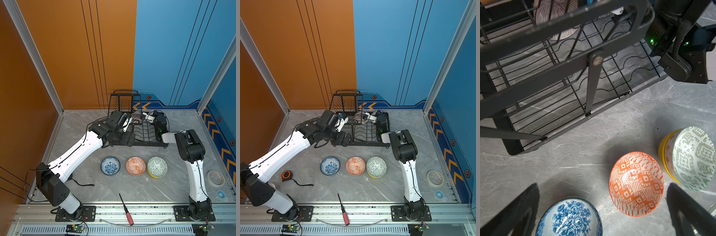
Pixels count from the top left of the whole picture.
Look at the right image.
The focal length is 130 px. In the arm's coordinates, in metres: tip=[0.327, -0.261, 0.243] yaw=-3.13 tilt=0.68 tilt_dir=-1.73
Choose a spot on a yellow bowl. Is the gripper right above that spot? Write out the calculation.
Yellow bowl: at (662, 151)
Where the gripper would land: (590, 159)
Offset right in the picture ≈ 0.153 m
Offset up in the picture ≈ 0.017 m
Picture right, in the arm's axes = (cos(yaw), sin(yaw)) = (cos(-3.13), sin(-3.13)) = (-1.000, -0.012)
Picture up, in the arm's axes = (-sin(yaw), cos(yaw)) = (0.012, -1.000)
Move = offset right · picture right + offset up · picture up = 0.153 · (-1.000, -0.012) + 0.017 · (0.012, -1.000) = (-0.153, -0.019) m
New position = tip + move = (0.327, -0.261) + (-0.153, -0.019) = (0.174, -0.280) m
Length of the move = √((-0.153)² + (-0.019)²) = 0.154 m
Lined up (within 0.02 m)? 0.154 ≥ 0.02, so no
